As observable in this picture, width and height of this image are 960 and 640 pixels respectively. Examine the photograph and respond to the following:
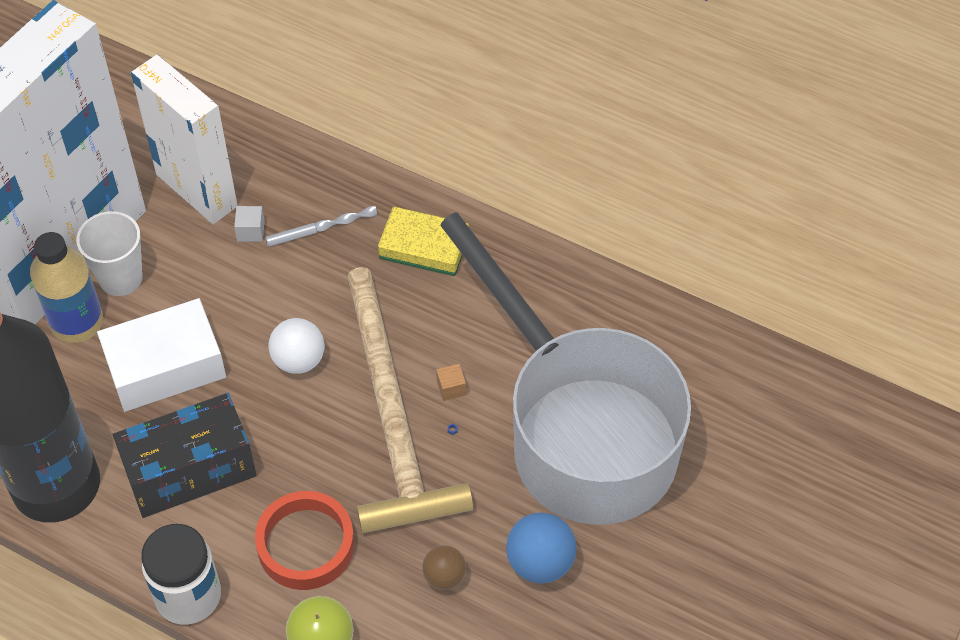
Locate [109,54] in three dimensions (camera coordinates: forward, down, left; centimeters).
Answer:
(202.3, -30.9, 43.2)

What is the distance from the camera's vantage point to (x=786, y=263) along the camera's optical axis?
2680 mm

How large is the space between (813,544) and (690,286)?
39.70 inches

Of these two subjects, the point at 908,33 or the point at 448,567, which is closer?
the point at 448,567

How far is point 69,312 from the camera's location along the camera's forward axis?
1.76 m

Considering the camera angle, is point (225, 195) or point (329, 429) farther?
point (225, 195)

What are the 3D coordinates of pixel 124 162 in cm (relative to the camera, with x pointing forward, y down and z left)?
(181.3, -16.4, 37.1)

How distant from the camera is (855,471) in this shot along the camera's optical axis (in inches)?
68.02

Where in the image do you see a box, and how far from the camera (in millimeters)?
(185, 454), 1658 millimeters

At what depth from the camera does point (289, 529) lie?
1692 mm

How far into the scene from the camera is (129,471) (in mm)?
1648

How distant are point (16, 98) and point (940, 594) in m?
0.98

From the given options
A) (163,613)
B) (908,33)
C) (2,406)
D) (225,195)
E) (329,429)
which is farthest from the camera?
(908,33)

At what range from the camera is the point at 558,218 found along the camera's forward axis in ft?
8.94

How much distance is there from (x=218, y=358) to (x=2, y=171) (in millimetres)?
282

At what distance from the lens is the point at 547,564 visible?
5.296 feet

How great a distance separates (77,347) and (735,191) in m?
1.28

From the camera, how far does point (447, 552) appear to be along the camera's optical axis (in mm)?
1634
